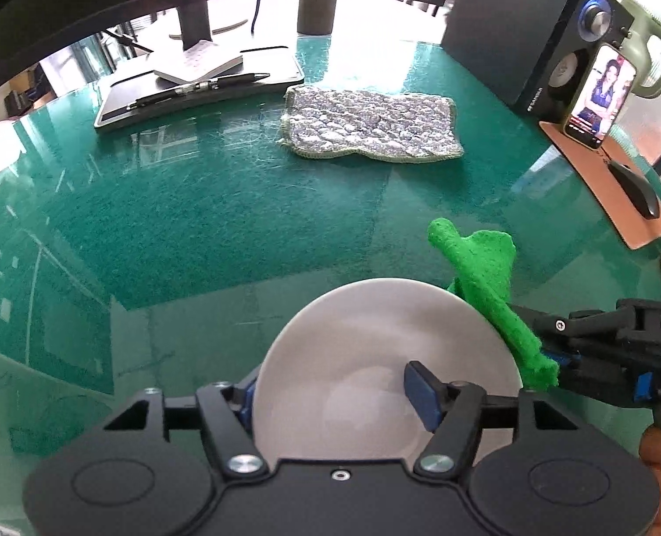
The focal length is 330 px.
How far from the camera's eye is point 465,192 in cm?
25.3

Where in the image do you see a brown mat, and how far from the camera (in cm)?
(618, 209), 28.5 cm

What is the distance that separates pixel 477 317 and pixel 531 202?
0.20 metres

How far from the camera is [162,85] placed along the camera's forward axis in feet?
0.92

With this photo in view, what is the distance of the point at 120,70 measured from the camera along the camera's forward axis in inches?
11.96

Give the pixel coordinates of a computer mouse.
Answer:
(635, 189)

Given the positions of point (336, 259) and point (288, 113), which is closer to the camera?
point (336, 259)

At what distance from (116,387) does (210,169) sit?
0.562 feet

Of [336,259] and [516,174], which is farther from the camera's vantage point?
[516,174]

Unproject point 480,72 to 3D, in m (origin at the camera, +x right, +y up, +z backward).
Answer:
(0.213, 0.289, -0.376)

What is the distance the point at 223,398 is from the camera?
9.0cm

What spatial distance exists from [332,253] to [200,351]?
0.10 meters

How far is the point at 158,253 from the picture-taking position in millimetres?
198

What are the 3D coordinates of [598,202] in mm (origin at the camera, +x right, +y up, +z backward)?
(312, 84, -284)

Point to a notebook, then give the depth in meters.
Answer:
(201, 62), 0.291 meters

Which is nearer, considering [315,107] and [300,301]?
[300,301]

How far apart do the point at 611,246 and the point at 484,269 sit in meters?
0.24

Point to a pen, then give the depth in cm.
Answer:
(201, 86), 26.9 cm

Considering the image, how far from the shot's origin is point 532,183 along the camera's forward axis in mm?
276

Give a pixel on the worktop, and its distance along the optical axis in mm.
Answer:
(214, 217), 215 mm

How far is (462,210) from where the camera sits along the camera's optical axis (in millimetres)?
242

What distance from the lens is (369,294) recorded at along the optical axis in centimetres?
13.0

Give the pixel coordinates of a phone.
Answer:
(600, 97)
